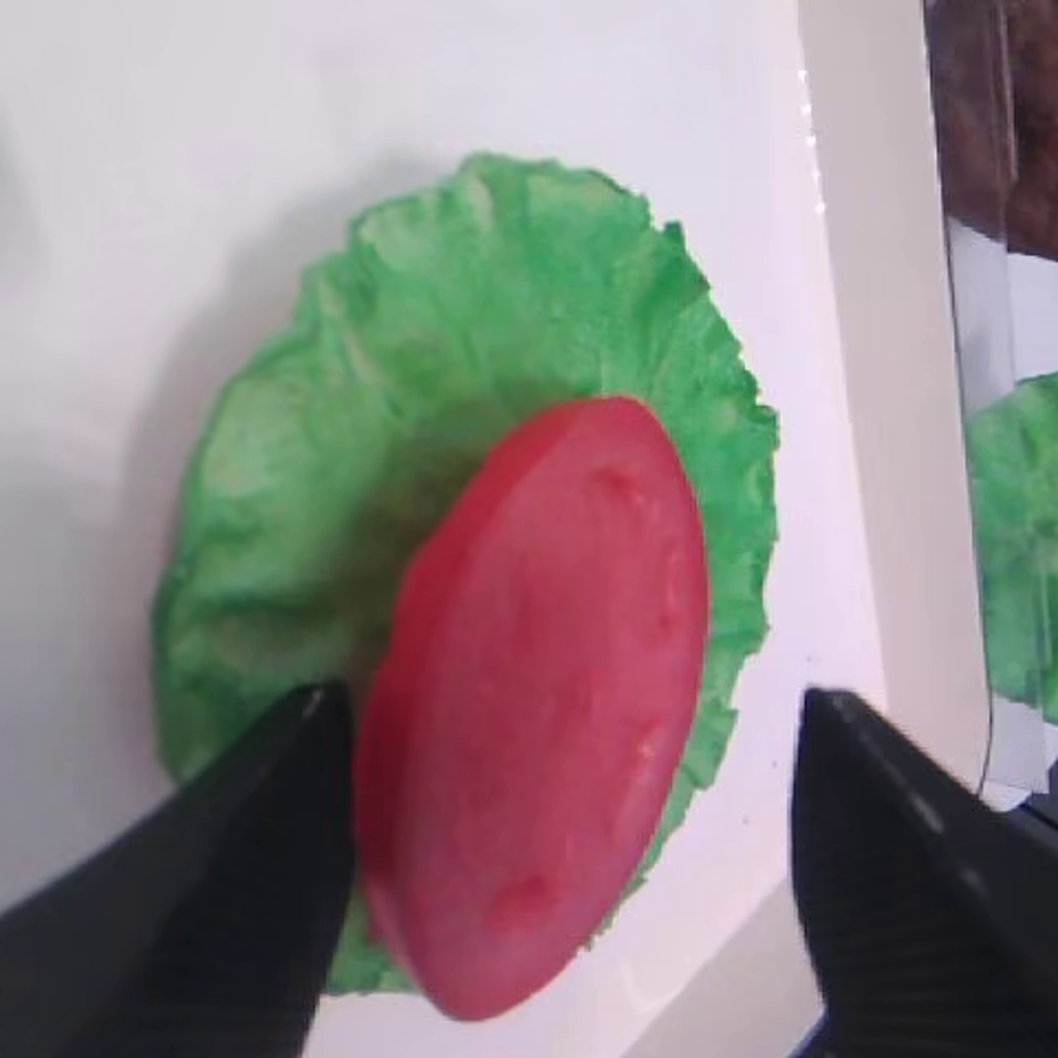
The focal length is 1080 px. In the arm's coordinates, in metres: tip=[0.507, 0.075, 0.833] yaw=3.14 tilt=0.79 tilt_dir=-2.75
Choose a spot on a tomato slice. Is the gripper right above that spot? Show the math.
Tomato slice: pixel (534, 693)
Where the gripper would land: (495, 702)
Error right in the image ≈ 0.008 m
Error up in the image ≈ -0.001 m
Image right, in the arm's axes = (cos(yaw), sin(yaw)) = (cos(3.14), sin(3.14)) = (-1.000, 0.002)
Image up, in the arm's axes = (-sin(yaw), cos(yaw)) = (-0.002, -1.000)
Move = error right · image right + error up · image up = 0.008 · (-1.000, 0.002) + (-0.001) · (-0.002, -1.000) = (-0.008, 0.001) m
Target = tip + move = (0.507, 0.075) + (-0.008, 0.001) = (0.499, 0.076) m
Distance to move = √((-0.008)² + 0.001²) = 0.008 m
Lined up (within 0.02 m)? 0.008 < 0.02, so yes
